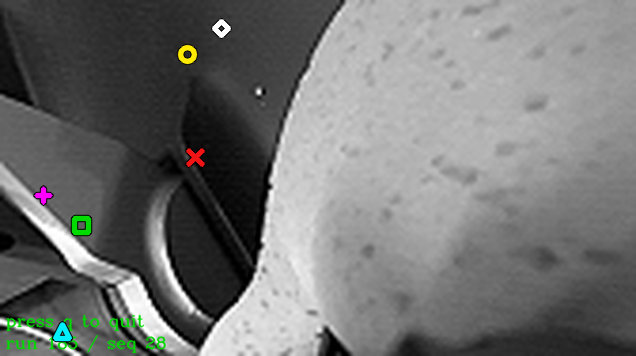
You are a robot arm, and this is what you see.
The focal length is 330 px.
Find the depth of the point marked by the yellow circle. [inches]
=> 9.8 inches
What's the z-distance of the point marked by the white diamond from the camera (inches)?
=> 9.1 inches
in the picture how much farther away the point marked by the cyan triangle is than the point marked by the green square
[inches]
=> 1.5 inches
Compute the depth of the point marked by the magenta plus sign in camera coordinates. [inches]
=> 5.9 inches
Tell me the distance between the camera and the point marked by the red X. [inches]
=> 8.1 inches
